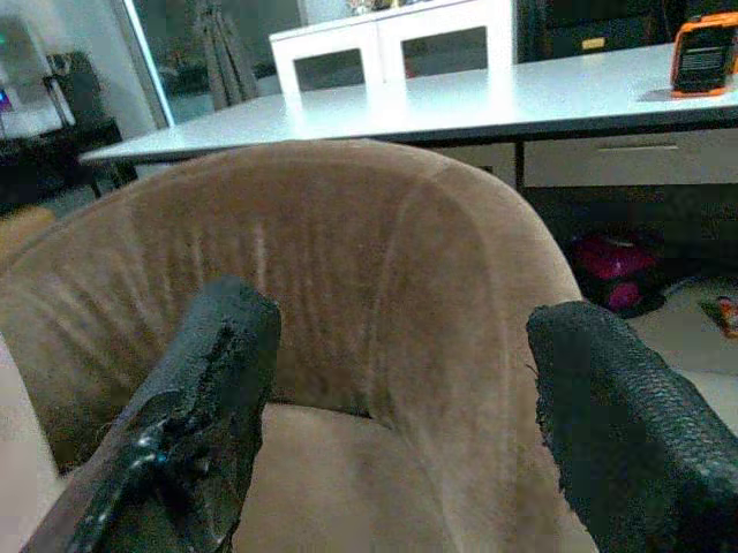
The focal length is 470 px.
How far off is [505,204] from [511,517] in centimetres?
30.2

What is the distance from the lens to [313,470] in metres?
0.58

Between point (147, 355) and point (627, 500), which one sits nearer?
point (627, 500)

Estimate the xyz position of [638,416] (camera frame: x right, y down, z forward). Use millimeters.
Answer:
(38, 20, 65)

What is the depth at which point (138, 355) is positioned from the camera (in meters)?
0.70

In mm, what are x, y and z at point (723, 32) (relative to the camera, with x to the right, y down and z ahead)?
(429, -289, 550)

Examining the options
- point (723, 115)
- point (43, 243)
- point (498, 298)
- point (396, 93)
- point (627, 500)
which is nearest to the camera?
point (627, 500)

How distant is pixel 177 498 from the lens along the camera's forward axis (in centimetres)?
5.9

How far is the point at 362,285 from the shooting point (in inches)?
22.96

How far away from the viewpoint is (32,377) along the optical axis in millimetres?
633

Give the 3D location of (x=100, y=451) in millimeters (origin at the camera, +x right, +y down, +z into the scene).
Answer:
(-33, 22, 58)

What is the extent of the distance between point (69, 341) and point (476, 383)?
577 millimetres

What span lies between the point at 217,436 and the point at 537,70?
42.83 inches

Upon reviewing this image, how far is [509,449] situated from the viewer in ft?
1.19

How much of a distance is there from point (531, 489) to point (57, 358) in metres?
0.63

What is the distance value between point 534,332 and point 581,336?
1.9 cm

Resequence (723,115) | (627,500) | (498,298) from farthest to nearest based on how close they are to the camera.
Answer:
(723,115) → (498,298) → (627,500)

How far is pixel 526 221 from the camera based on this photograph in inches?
18.72

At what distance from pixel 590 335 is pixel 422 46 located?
1303 mm

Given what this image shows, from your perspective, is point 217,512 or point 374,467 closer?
point 217,512

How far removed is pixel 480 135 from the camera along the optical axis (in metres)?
0.65

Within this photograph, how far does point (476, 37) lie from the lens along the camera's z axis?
1.17 metres

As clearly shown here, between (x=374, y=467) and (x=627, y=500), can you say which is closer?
(x=627, y=500)
